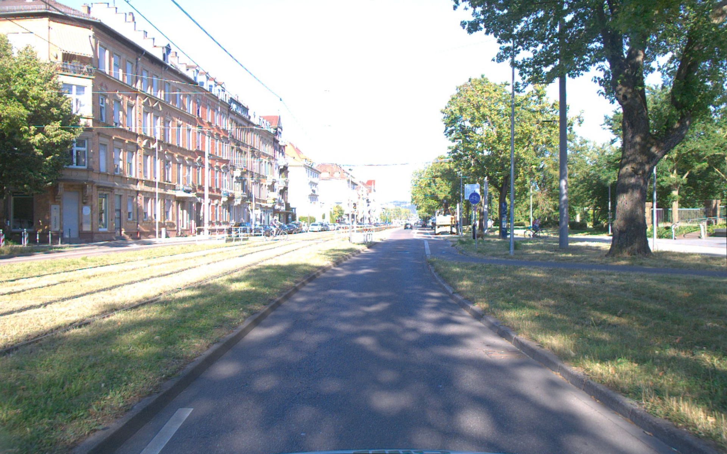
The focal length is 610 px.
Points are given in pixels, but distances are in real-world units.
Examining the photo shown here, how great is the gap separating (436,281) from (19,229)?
129 feet

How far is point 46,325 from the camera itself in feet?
25.6

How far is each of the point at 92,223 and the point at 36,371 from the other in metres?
44.8

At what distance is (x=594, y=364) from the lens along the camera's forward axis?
6242 millimetres

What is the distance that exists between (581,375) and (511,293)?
4.97m

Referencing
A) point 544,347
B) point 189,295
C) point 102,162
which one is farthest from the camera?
point 102,162

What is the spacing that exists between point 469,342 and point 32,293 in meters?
8.42

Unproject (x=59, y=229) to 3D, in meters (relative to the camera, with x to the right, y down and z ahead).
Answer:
(-22.71, 0.44, 44.78)

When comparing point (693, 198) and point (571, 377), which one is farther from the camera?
point (693, 198)

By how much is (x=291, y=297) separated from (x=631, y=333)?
7.00 meters

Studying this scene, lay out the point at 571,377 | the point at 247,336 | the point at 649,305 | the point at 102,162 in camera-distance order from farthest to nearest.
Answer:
the point at 102,162
the point at 649,305
the point at 247,336
the point at 571,377

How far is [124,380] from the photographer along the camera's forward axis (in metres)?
5.18

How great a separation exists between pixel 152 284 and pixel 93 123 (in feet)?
125

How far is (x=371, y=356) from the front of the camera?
23.6ft

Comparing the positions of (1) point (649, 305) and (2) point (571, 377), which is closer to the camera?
(2) point (571, 377)

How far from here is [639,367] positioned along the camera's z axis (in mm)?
5965

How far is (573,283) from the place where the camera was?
13.3 m

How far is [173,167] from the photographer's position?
61385 millimetres

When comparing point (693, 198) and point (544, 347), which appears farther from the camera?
point (693, 198)

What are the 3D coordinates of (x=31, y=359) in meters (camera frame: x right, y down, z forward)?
(-3.16, 1.22, 5.71)

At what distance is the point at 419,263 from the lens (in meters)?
23.6

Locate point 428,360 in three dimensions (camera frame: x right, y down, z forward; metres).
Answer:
(0.67, 1.51, 7.03)

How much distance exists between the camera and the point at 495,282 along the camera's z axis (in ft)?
48.2
